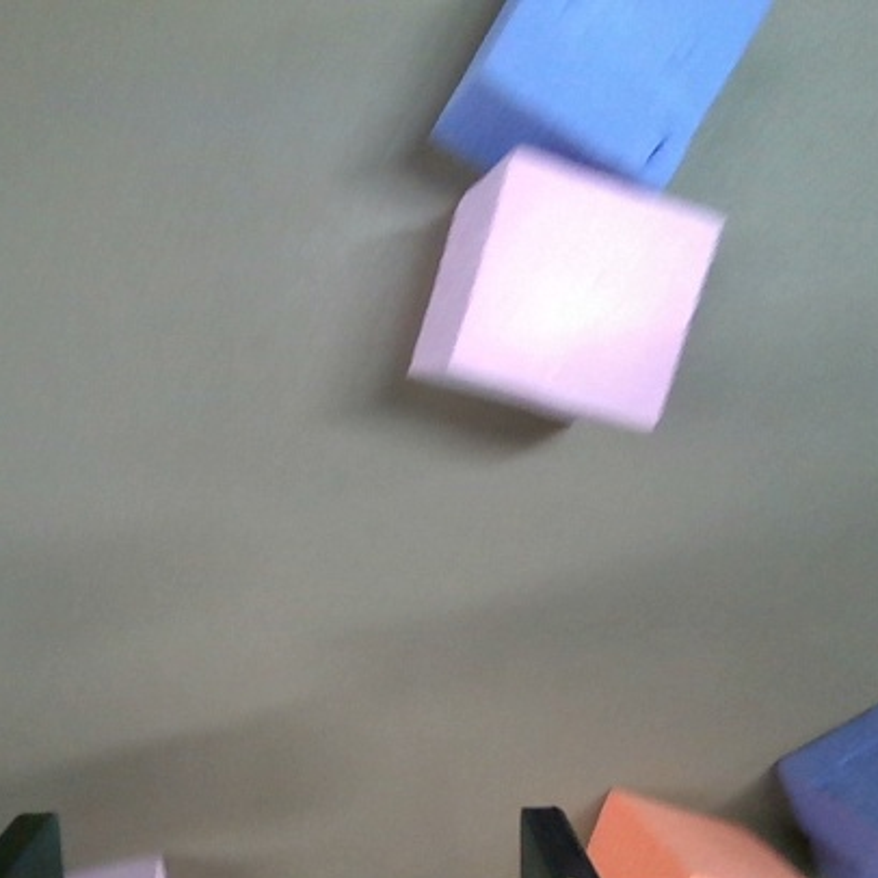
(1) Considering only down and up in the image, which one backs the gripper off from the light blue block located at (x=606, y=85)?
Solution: down
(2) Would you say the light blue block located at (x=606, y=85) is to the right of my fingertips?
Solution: yes
